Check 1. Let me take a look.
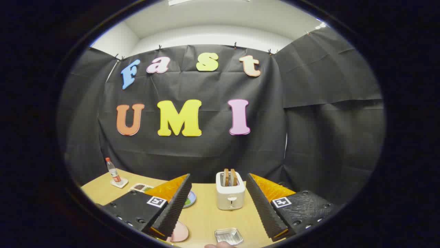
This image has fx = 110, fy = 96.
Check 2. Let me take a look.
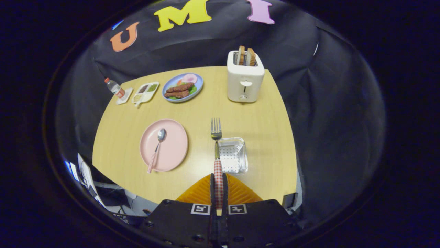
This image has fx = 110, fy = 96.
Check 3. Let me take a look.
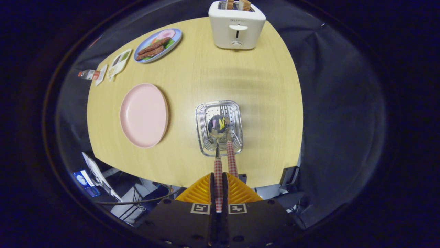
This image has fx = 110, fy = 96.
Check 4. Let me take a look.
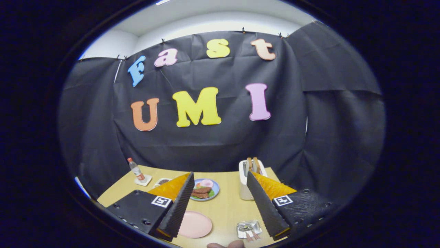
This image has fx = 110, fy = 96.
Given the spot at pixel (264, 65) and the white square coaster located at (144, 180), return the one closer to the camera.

The white square coaster located at (144, 180)

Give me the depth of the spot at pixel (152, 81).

29.2 in

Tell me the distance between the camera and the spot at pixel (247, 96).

30.9 in

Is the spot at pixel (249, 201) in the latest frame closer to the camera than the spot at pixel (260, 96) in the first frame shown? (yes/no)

Yes

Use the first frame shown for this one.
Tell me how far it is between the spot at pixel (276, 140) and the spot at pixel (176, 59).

49.7 in

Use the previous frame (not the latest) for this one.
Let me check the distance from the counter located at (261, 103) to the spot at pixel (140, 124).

14.5 in

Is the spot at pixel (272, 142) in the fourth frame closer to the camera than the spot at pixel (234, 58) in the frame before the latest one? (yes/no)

No

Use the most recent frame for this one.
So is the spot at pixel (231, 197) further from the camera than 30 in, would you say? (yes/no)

No

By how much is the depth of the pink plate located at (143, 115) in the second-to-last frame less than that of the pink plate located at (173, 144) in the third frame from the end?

3.2 in

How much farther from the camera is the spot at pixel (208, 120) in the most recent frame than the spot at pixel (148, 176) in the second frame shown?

19.9 in

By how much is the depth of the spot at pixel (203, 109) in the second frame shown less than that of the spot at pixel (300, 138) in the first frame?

10.1 in

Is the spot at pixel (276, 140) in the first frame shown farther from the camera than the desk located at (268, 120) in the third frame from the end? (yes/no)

Yes

